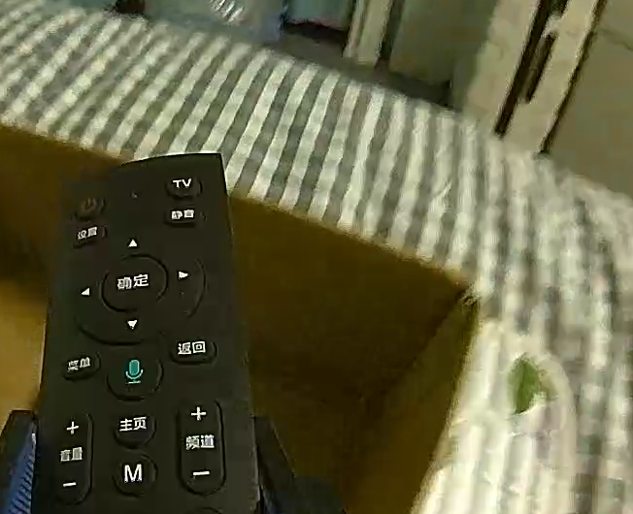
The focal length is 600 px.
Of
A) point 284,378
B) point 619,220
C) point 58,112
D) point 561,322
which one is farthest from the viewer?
point 619,220

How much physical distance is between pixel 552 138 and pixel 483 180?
4.640 ft

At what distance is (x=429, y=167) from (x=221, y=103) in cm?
14.5

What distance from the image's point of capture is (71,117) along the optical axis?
0.362 metres

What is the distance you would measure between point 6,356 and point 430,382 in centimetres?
19.7

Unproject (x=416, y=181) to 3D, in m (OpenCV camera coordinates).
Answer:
(0.065, -0.047, 0.380)

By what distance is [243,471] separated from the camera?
0.325 feet

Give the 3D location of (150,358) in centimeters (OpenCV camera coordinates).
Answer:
(-3.2, 2.0, 11.1)

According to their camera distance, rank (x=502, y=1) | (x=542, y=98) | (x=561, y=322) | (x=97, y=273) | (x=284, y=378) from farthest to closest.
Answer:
1. (x=542, y=98)
2. (x=502, y=1)
3. (x=561, y=322)
4. (x=284, y=378)
5. (x=97, y=273)

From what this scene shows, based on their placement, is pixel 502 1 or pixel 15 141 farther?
pixel 502 1

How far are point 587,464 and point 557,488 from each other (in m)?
0.021

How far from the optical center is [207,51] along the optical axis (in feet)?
1.438

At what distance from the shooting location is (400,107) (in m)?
0.442

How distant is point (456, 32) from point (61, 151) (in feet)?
6.425

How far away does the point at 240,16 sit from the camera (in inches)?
56.35

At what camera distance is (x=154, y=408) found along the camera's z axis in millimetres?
105

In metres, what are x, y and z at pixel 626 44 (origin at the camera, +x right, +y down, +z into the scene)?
(0.877, -0.553, 1.396)

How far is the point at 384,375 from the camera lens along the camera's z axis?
9.86 inches

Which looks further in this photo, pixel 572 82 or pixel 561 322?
pixel 572 82

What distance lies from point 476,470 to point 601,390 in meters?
0.090

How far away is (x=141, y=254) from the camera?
4.97 inches

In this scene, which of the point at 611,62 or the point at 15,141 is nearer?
the point at 15,141

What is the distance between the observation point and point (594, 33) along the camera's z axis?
4.630ft
